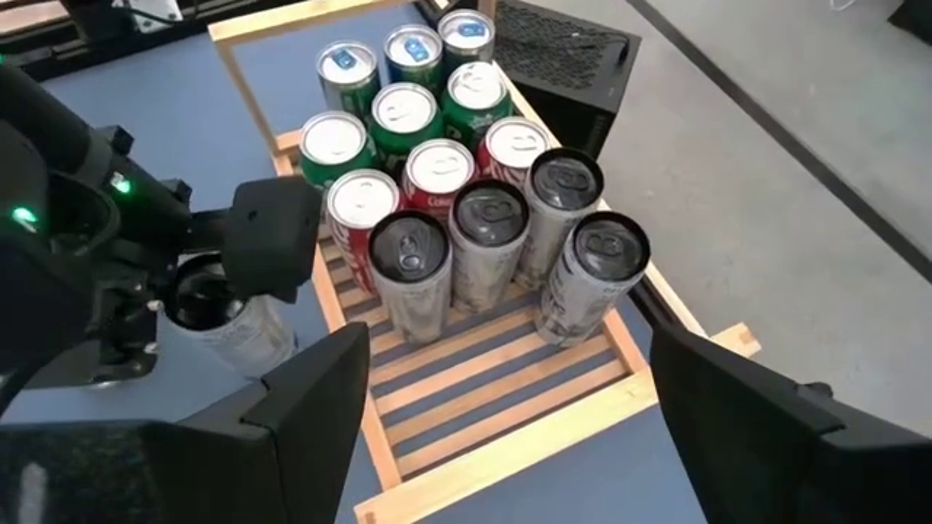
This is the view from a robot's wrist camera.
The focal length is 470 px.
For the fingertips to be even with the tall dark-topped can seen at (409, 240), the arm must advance 8 inches.
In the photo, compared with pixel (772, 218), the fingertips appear lower.
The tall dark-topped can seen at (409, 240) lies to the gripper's left.
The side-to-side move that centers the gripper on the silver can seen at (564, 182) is 2 inches to the right.
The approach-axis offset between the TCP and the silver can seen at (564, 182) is 10 inches.
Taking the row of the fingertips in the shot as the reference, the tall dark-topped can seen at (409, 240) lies above it.
